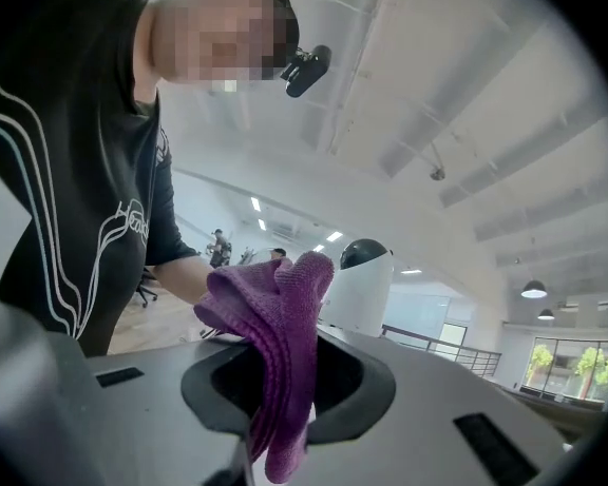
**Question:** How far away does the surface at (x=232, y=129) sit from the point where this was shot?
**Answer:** Along the camera's viewing axis, the surface at (x=232, y=129) is 2.68 meters out.

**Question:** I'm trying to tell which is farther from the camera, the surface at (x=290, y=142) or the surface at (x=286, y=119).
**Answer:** Comparing the surface at (x=290, y=142) with the surface at (x=286, y=119), the object at greater depth is the surface at (x=290, y=142).

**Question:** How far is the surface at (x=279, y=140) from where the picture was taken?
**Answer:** The surface at (x=279, y=140) appears at a camera distance of 2.73 meters.

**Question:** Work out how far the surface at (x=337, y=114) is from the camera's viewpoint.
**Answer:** Relative to the camera, the surface at (x=337, y=114) sits at a depth of 1.97 meters.

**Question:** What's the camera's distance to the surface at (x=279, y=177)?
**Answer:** The distance between the camera and the surface at (x=279, y=177) comes out to 2.61 meters.

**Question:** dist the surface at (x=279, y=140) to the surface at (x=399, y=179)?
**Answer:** The surface at (x=399, y=179) lies at a distance from the surface at (x=279, y=140) of about 2.43 meters.

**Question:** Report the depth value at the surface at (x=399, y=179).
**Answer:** The surface at (x=399, y=179) appears at a camera distance of 2.79 meters.

